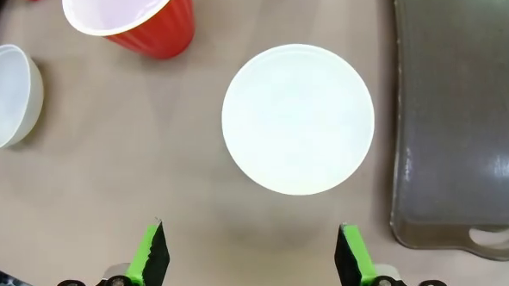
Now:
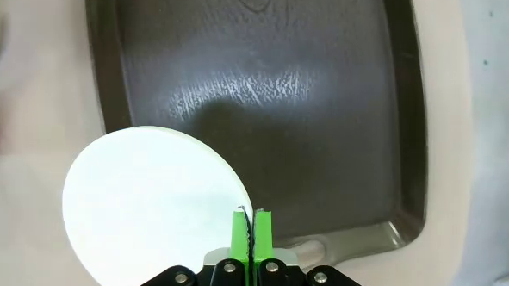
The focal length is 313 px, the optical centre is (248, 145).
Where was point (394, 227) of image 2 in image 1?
out of view
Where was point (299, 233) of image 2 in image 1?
[506, 220]
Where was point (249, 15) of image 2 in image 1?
[493, 30]
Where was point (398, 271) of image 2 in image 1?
out of view
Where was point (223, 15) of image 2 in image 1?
[479, 22]
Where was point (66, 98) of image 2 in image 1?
[330, 30]
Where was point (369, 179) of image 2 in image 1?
out of view
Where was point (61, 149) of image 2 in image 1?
hidden
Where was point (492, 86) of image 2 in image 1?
out of view
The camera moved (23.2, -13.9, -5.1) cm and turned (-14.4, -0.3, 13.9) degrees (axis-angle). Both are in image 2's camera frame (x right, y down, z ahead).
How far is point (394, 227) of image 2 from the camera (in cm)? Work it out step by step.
Match in image 1: out of view, so can't triangulate
Depth ≈ 28.5 cm
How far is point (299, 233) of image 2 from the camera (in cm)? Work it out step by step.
Match in image 1: (506, 220)
Lens distortion: too large to triangulate
Depth ≈ 30.0 cm
